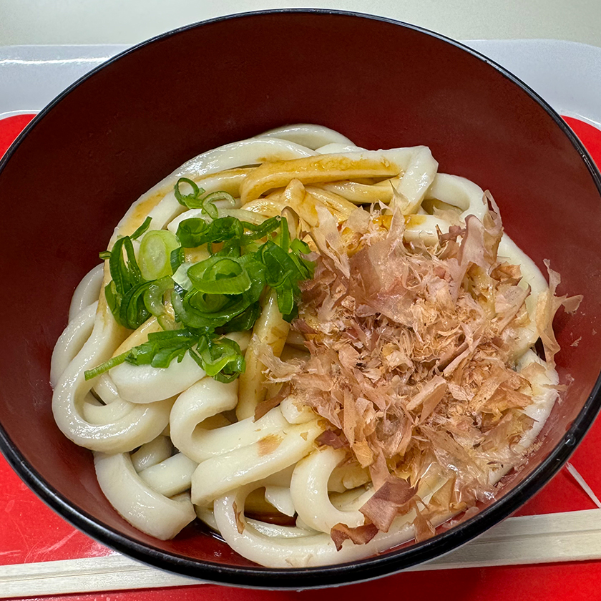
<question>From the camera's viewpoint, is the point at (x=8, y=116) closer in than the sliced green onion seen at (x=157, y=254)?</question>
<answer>no</answer>
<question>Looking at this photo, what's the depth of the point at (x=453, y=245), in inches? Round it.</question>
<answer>Somewhere near 9in.</answer>
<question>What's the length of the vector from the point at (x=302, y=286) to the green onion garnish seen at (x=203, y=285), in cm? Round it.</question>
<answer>It comes to 3cm.</answer>
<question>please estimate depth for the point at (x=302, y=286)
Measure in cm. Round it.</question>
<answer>24cm from the camera.</answer>
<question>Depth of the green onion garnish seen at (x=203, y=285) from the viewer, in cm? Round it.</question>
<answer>I'd estimate 22cm.</answer>
